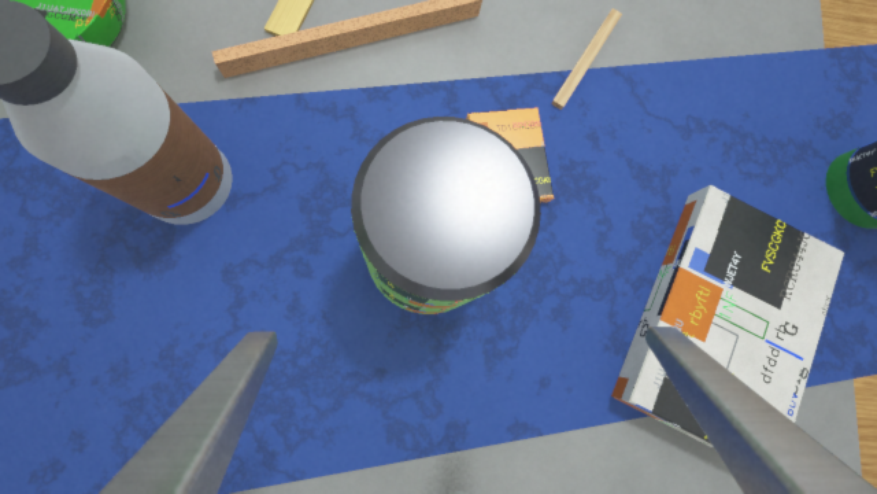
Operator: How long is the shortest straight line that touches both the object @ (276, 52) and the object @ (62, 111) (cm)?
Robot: 4 cm
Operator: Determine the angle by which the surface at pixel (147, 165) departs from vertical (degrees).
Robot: 1°
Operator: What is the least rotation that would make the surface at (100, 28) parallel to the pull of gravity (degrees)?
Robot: 8°
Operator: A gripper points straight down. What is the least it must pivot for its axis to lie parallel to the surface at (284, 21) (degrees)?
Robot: 90°
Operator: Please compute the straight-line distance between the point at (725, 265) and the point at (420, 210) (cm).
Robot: 21 cm
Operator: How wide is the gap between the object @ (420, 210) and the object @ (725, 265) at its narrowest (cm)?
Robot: 10 cm
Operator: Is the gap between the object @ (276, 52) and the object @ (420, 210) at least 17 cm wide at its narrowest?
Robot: No
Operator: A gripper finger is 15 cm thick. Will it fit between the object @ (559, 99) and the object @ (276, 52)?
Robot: No
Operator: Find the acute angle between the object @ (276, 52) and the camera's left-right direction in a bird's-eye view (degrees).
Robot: 19°
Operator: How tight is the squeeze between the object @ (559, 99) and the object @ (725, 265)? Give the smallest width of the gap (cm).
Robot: 10 cm
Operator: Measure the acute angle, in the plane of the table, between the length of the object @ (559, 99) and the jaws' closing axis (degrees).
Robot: 57°
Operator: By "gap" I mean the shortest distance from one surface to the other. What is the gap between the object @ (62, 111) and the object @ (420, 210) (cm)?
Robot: 9 cm
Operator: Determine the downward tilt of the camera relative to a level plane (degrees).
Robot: 78°
